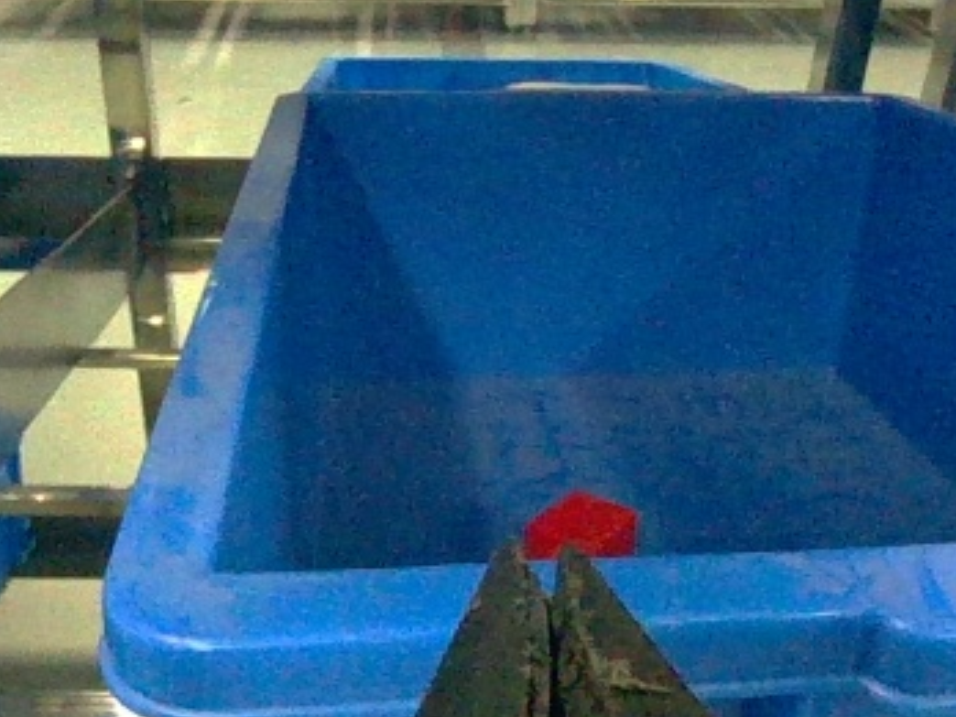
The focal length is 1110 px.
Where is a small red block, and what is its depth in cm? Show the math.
Position in the image: (600, 528)
Edges: (527, 527), (637, 523)
Size in pixels = √((637 - 527)² + (527 - 523)²) = 110 px
True size ≈ 4.4 cm
Depth = focal length × true size / size in pixels = 1110 × 4.4 / 110 = 44.4 cm
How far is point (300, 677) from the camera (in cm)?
16.3
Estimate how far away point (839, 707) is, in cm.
17.5
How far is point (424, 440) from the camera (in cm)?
58.3
